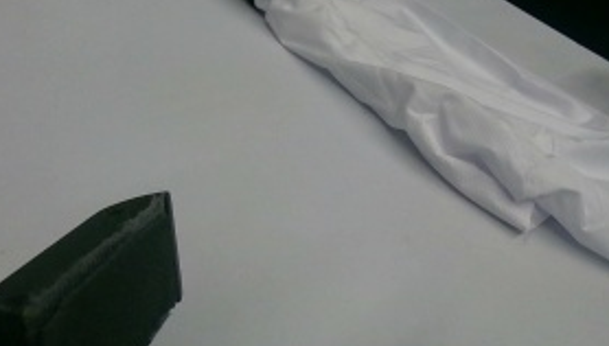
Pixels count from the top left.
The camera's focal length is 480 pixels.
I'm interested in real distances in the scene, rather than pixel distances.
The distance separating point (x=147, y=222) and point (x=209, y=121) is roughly nineteen centimetres.
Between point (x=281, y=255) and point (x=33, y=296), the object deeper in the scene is point (x=281, y=255).
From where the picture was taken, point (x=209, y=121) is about twenty-five centimetres away.
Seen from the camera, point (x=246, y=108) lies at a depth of twenty-seven centimetres.
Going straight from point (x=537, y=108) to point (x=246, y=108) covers twenty-five centimetres.
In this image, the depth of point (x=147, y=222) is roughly seven centimetres.
